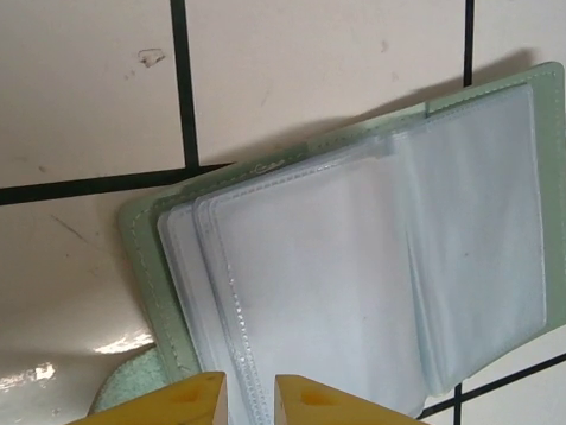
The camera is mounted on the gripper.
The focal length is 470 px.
> What's the range from the camera to the tiles @ (x=23, y=69) in centimeters? Number only.
10.1
> More than 7 centimeters between the camera and point (x=253, y=238)?
yes
> Could you work out the distance between the tiles @ (x=23, y=69) and the open card holder @ (x=342, y=258) in centimeters? Number only.
9.7
> I want the one farther from the camera, the open card holder @ (x=342, y=258) or point (x=493, y=159).
point (x=493, y=159)
> Point (x=144, y=410) is how far from the camera in centimeters? Number only.
7.1
